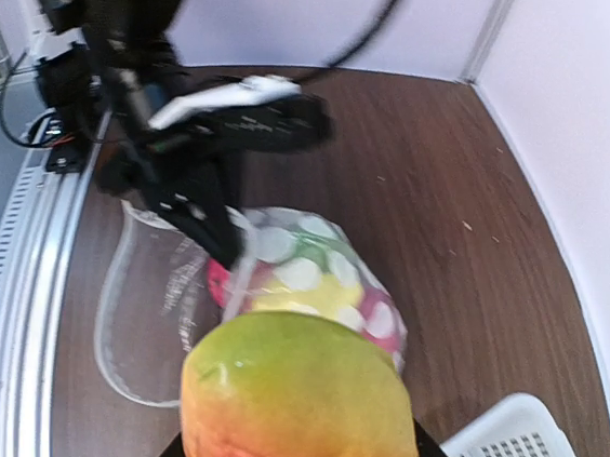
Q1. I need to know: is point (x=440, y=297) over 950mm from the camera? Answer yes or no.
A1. no

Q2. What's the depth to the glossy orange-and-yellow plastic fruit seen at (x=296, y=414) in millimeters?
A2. 61mm

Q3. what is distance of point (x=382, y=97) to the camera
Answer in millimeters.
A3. 619mm

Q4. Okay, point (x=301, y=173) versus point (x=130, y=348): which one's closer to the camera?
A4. point (x=130, y=348)

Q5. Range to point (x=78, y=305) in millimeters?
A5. 354mm

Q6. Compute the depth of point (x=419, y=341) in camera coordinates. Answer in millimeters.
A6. 386mm

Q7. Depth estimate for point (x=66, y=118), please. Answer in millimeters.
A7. 440mm

